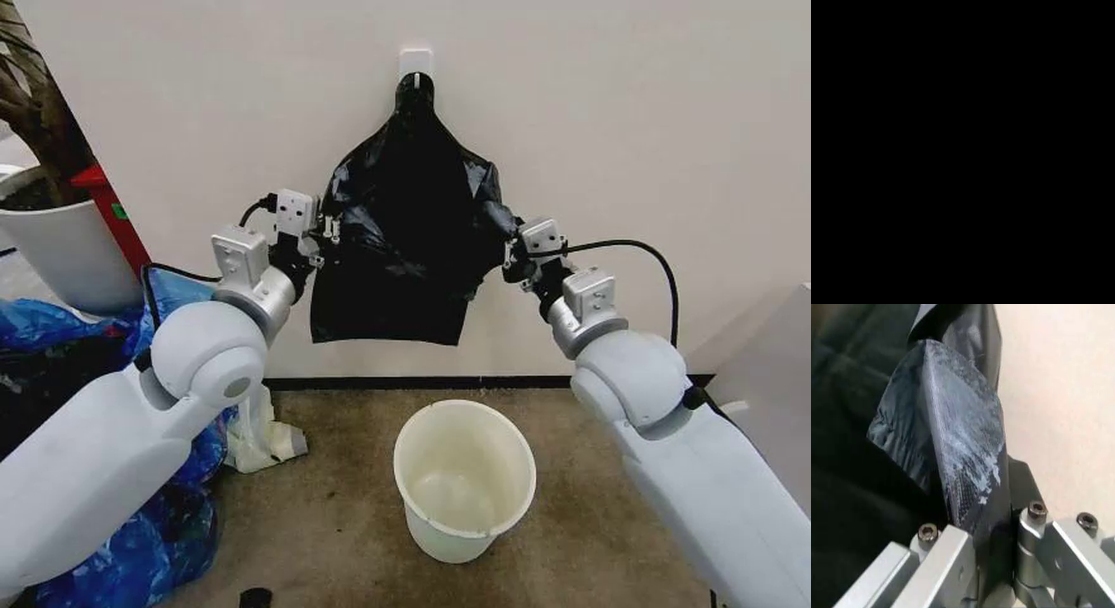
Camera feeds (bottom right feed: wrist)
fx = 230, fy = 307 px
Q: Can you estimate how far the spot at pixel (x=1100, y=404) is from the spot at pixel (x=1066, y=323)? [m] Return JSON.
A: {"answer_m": 0.069}
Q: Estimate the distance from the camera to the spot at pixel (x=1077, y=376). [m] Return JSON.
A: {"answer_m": 0.232}
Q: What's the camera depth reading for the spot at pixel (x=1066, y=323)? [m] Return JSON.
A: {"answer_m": 0.226}
